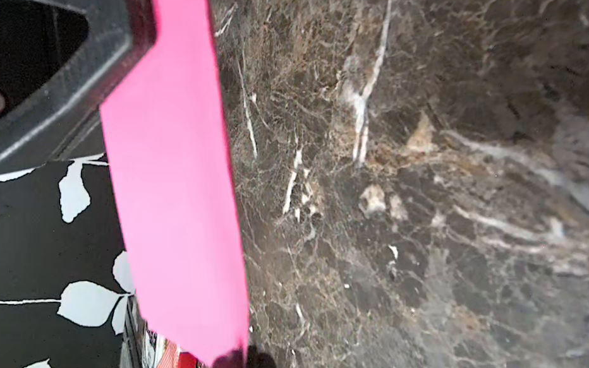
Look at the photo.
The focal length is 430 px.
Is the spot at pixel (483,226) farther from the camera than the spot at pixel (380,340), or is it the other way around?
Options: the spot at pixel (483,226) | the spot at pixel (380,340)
the spot at pixel (380,340)

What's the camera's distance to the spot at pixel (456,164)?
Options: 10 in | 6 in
6 in

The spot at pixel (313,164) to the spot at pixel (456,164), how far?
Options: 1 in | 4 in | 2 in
4 in

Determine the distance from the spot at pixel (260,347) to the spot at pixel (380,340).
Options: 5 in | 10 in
5 in

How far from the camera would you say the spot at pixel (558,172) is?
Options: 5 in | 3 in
5 in

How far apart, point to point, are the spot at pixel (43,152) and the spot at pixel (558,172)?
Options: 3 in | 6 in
6 in

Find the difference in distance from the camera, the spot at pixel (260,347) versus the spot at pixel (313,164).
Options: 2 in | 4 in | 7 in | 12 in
2 in

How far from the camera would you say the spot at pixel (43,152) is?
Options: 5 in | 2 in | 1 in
5 in

